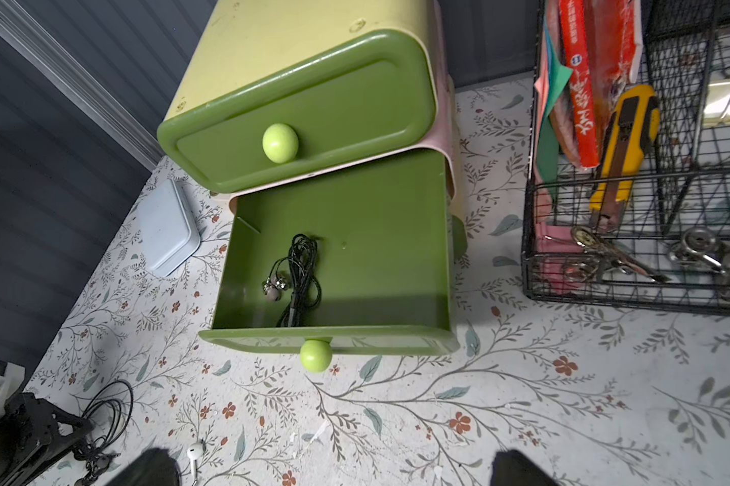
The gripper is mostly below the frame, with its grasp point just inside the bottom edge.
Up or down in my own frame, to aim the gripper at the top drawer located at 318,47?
up
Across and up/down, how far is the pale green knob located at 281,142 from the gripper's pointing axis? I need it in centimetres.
left by 3.7, then up by 6.0
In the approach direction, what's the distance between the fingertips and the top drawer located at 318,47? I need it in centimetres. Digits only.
16.2
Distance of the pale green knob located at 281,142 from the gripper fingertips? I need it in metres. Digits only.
0.181
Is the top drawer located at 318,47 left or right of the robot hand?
left
